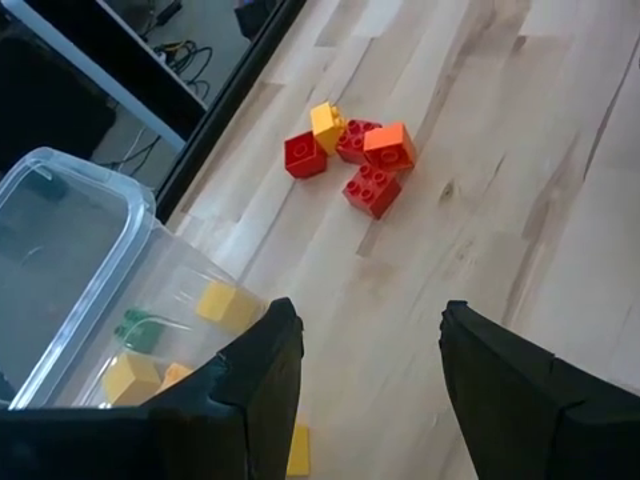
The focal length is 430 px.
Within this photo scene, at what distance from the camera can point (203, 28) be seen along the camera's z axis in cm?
248.6

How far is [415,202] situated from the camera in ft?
1.083

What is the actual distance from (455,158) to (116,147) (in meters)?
2.408

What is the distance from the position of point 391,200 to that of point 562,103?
0.141 m

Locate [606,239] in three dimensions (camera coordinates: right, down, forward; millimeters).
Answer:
(173, 0, 254)

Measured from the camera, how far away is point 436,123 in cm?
35.3

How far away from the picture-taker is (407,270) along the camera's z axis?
30.8 centimetres

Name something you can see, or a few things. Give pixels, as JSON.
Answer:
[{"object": "clear tub", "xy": [28, 288]}]

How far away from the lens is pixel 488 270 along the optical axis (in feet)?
0.919

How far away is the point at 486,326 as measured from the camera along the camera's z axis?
0.089 metres

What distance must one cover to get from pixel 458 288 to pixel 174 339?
0.661 feet

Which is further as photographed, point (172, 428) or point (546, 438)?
point (546, 438)

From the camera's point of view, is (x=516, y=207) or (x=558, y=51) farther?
(x=558, y=51)

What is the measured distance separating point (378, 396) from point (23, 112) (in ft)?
8.254

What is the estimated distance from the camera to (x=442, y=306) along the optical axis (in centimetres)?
28.5

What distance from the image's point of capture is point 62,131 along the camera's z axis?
7.620 feet

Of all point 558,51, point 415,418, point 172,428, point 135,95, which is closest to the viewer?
point 172,428

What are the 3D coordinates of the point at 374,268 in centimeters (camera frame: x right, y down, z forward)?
(4.0, 2.1, 32.2)
